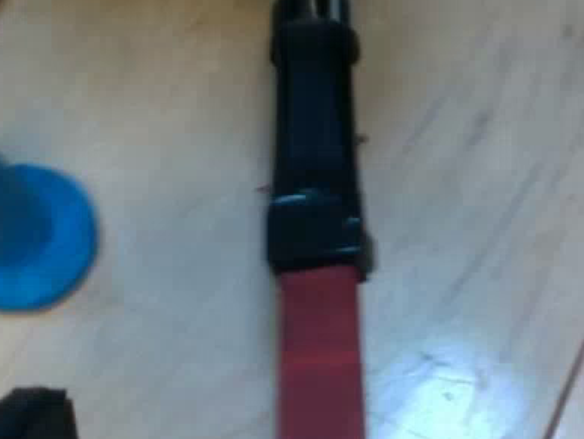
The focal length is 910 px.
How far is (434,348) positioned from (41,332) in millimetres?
131

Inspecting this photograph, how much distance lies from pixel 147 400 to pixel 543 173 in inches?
6.13

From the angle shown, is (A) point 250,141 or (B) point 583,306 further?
(A) point 250,141

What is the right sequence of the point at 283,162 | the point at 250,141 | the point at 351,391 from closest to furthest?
1. the point at 351,391
2. the point at 283,162
3. the point at 250,141

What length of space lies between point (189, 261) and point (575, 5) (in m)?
0.170

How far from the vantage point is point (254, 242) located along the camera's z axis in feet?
1.043

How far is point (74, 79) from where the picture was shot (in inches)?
13.57

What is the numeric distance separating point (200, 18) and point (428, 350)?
150 mm

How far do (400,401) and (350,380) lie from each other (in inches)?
2.85

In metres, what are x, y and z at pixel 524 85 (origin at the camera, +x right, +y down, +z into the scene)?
(0.084, -0.049, 0.329)

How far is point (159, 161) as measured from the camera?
0.331 meters

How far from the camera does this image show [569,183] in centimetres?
31.5

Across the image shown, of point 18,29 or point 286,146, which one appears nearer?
point 286,146

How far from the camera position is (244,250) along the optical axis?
317 millimetres

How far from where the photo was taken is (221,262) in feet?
1.038

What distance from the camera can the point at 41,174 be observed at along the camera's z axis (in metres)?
0.317

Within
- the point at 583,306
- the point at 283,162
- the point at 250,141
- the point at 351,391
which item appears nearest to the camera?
the point at 351,391

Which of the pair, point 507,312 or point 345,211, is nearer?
point 345,211

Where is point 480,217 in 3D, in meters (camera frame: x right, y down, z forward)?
(0.065, -0.001, 0.314)

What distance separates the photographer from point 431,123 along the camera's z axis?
32.8 cm

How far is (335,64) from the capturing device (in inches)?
10.21

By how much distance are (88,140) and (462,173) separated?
13.4 centimetres

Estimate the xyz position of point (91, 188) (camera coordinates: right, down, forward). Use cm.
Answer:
(-7.0, -1.1, 33.0)
